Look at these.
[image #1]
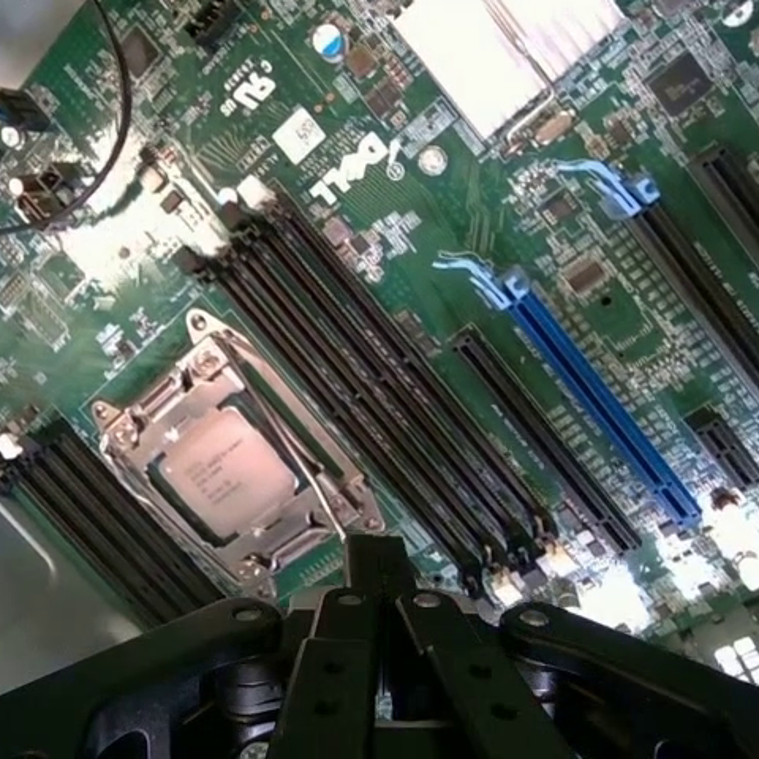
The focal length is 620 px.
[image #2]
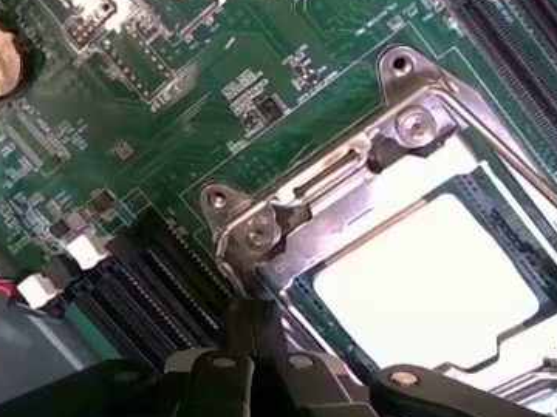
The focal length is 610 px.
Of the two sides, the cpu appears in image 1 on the left.
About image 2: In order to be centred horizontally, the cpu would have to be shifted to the left.
